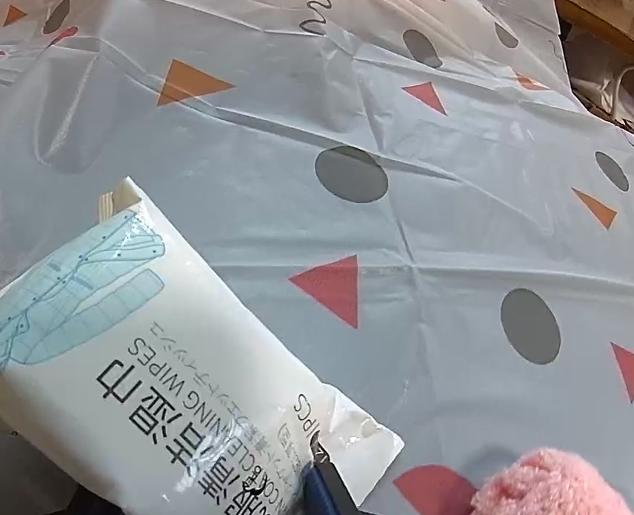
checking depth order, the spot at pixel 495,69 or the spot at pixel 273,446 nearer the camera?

the spot at pixel 273,446

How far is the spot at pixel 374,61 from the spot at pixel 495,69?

0.12 m

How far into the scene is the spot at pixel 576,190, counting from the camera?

0.23 m

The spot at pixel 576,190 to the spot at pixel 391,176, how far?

0.13 m

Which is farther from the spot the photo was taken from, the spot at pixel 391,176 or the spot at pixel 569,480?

the spot at pixel 391,176

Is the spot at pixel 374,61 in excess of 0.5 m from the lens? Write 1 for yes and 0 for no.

0

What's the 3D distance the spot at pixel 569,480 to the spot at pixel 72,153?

0.20 m

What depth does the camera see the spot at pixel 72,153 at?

0.16 m

